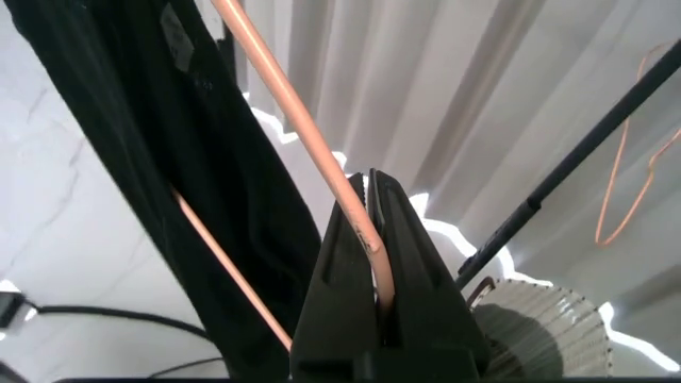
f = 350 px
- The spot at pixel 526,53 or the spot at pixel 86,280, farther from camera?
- The spot at pixel 86,280
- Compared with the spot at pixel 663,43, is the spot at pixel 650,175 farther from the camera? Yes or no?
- Yes
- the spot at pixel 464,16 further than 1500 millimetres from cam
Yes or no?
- No
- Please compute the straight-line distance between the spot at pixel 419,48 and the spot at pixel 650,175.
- Approximately 653 millimetres
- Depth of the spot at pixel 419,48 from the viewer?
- Approximately 956 millimetres
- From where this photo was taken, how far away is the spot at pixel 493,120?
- Approximately 962 millimetres
